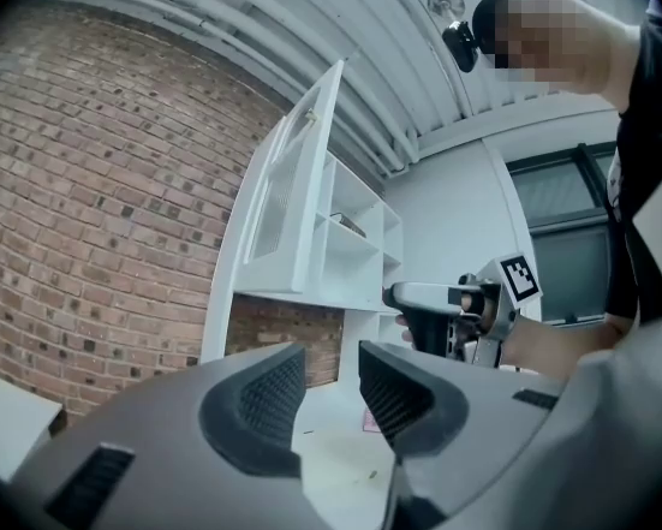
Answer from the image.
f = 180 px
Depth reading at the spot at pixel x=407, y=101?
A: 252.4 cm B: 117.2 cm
B
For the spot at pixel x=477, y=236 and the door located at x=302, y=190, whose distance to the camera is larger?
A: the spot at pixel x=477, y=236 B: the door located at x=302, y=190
A
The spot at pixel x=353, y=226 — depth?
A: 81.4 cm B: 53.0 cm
A
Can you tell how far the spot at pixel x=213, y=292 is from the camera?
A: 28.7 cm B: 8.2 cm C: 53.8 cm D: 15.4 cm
C
